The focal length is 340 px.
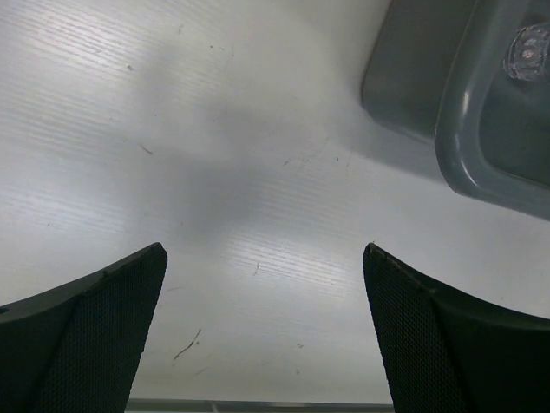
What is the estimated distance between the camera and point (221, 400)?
37.0cm

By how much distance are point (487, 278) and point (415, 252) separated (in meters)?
0.141

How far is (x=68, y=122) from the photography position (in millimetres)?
235

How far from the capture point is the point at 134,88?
0.789 feet

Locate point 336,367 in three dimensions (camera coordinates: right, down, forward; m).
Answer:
(0.075, 0.196, 0.411)

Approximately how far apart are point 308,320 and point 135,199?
0.220 m

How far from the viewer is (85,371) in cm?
8.7

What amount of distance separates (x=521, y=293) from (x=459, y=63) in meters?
0.463

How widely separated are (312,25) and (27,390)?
0.276 metres

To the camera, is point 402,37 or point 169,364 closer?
point 402,37

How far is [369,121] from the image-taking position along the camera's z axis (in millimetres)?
309

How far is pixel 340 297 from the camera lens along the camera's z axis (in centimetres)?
37.3

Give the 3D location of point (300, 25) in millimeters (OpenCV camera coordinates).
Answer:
(20, -139, 261)

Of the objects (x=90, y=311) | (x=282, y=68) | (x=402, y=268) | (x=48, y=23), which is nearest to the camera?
(x=90, y=311)

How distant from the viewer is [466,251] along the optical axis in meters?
0.412

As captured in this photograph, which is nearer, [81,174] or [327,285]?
[81,174]

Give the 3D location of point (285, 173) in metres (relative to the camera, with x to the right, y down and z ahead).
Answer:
(0.010, -0.029, 0.300)

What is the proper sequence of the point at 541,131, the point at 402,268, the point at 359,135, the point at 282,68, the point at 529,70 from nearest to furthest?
the point at 402,268, the point at 282,68, the point at 359,135, the point at 529,70, the point at 541,131

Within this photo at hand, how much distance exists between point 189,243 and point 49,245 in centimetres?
10.5

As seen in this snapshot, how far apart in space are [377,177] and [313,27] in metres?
0.148

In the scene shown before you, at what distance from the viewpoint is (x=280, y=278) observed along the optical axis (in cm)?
33.9

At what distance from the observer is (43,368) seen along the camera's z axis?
0.235 ft

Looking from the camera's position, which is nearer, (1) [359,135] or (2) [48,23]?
(2) [48,23]
